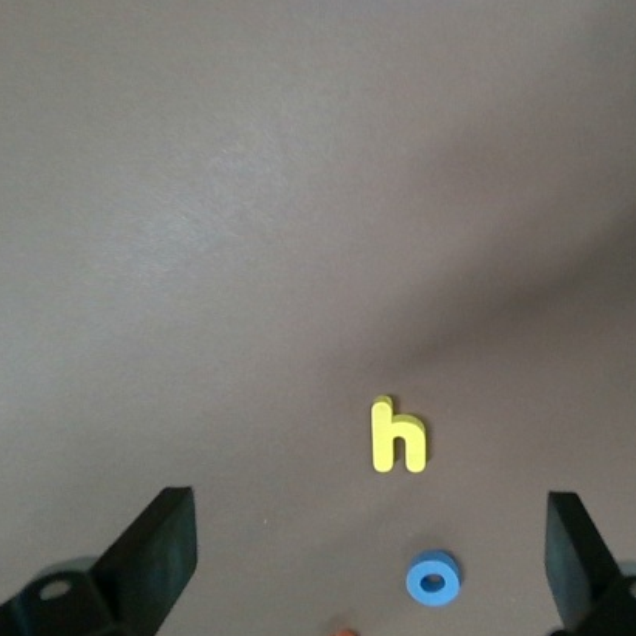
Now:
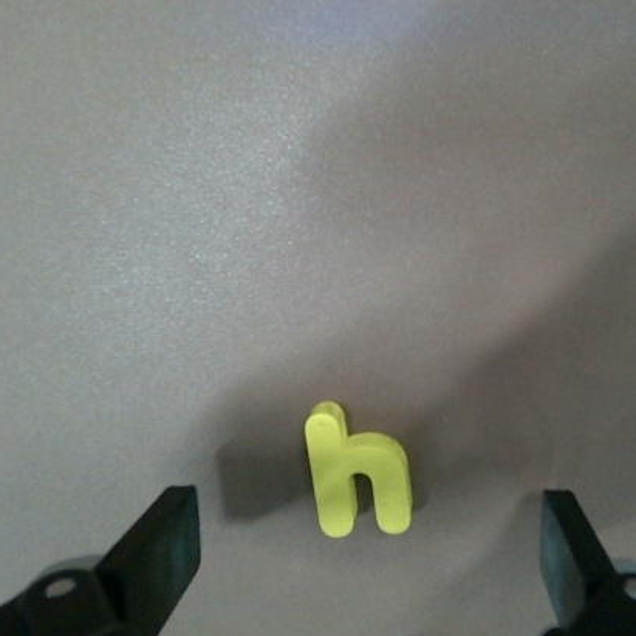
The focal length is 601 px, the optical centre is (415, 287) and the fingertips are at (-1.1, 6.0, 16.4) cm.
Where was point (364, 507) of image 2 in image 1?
[398, 457]
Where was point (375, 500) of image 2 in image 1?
[406, 452]
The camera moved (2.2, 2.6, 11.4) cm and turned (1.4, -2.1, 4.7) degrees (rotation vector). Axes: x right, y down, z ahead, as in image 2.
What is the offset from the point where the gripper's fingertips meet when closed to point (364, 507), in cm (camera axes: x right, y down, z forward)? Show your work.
Match in image 1: (398, 457)
Lens distortion: small
With the camera's turn undone = (398, 457) rotated by (-1.4, 2.1, -4.7) degrees = (435, 473)
Disparity in x = 435 - 364 = 71 px
Pixels from centre = 435 - 415 = 20 px
Depth = (focal length * move right - pixels from centre * move ahead) / disparity = (601 * 2.2 - 20 * 11.4) / 71 = (1322.2 - 228) / 71 = 1094.2 / 71 = 15.4 cm
Right of the camera = (x - centre x) * depth / focal length = (364 - 415) * 15.4 / 601 = -1.3 cm
Down from the camera = (y - centre y) * depth / focal length = (507 - 287) * 15.4 / 601 = 5.6 cm
From the fingertips = (right, down, depth) - fingertips = (-1.3, 5.6, 15.4) - (-1.1, 6.0, 16.4) = (-0.2, -0.4, -1.0) cm
Is that point where the fingertips would close? yes
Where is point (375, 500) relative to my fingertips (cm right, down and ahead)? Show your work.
Match in image 1: (406, 452)
Lens distortion: small
With the camera's turn undone = (406, 452) rotated by (-1.4, 2.1, -4.7) degrees = (442, 467)
Disparity in x = 442 - 375 = 67 px
Pixels from centre = 442 - 415 = 27 px
Depth = (focal length * move right - pixels from centre * move ahead) / disparity = (601 * 2.2 - 27 * 11.4) / 67 = (1322.2 - 307.8) / 67 = 1014.4 / 67 = 15.1 cm
Right of the camera = (x - centre x) * depth / focal length = (375 - 415) * 15.1 / 601 = -1.0 cm
Down from the camera = (y - centre y) * depth / focal length = (500 - 287) * 15.1 / 601 = 5.4 cm
From the fingertips = (right, down, depth) - fingertips = (-1.0, 5.4, 15.1) - (-1.1, 6.0, 16.4) = (0.1, -0.6, -1.3) cm
Is that point where the fingertips would close? yes
